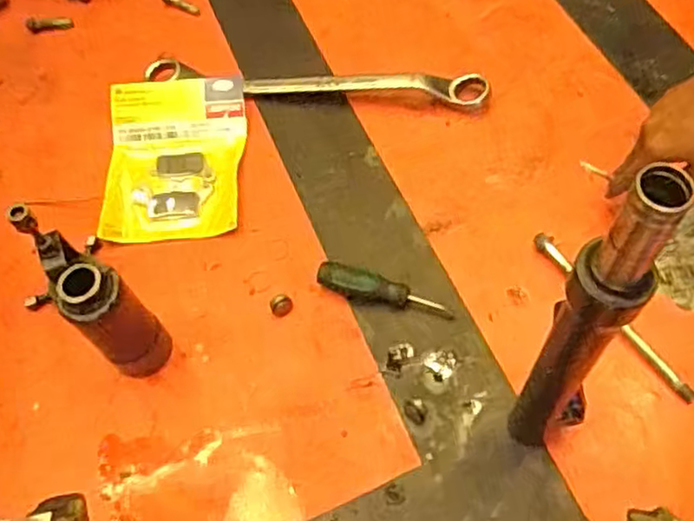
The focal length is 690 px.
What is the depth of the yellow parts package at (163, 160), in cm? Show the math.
Opposite edges: (171, 79), (171, 241)
Physical span parallel to the image plane ≈ 17.9 cm
Apparent span = 241 − 79 = 162 px
Distance from the camera = focal length × physical span / apparent span = 690 × 17.9 / 162 = 76.2 cm
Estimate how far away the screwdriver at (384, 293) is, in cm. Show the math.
Opposite edges: (317, 271), (453, 317)
Physical span parallel to the image plane ≈ 13.8 cm
Apparent span = √((453 − 317)² + (317 − 271)²) = 144 px
Distance from the camera = focal length × physical span / apparent span = 690 × 13.8 / 144 = 66.1 cm
